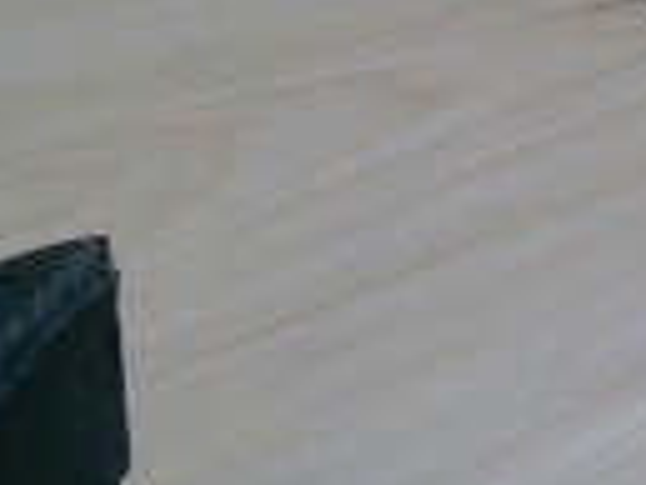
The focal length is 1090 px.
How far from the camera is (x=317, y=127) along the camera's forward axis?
10.79 inches

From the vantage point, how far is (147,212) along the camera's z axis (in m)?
0.25

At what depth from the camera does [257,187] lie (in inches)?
10.12

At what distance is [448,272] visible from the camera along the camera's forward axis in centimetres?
23.8

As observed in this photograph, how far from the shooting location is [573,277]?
0.24 meters

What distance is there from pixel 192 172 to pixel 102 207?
0.074ft

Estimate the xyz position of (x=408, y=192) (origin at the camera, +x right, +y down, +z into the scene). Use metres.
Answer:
(0.021, -0.012, 0.257)

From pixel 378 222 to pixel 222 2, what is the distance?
0.10 meters

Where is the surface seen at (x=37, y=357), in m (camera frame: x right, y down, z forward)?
(-0.021, 0.009, 0.085)

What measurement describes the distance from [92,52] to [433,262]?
116mm

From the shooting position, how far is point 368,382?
0.21m

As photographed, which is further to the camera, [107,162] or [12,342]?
[107,162]

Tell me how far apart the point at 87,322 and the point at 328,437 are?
0.384ft

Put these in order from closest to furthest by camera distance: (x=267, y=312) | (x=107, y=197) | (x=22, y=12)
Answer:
(x=267, y=312) < (x=107, y=197) < (x=22, y=12)

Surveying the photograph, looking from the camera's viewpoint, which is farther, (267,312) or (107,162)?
(107,162)

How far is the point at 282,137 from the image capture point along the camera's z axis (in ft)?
0.89

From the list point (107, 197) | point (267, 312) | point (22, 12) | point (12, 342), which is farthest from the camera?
point (22, 12)

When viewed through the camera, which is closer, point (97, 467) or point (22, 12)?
point (97, 467)

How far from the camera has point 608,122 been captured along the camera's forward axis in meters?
0.28

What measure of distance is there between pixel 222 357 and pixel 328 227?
0.04 metres

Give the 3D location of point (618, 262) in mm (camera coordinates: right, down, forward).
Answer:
(67, 5, 240)

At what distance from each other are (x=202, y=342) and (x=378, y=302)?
0.122 feet

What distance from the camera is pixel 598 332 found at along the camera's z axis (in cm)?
22.5
